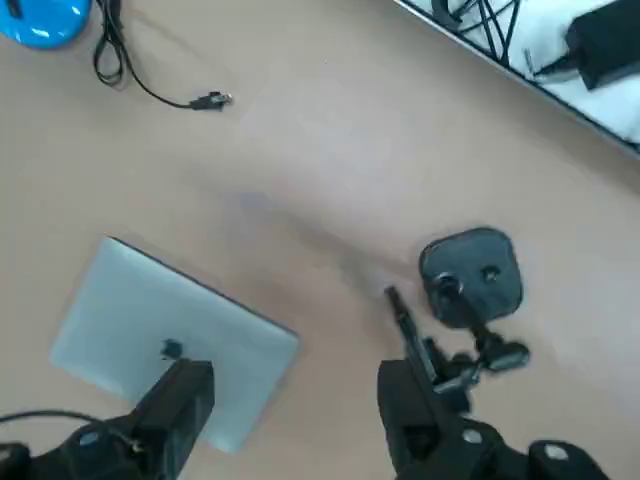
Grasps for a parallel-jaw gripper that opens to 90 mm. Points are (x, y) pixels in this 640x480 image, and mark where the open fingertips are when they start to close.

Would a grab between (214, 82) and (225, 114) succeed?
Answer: Yes

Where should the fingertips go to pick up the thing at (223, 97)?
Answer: [[207, 87], [214, 115]]

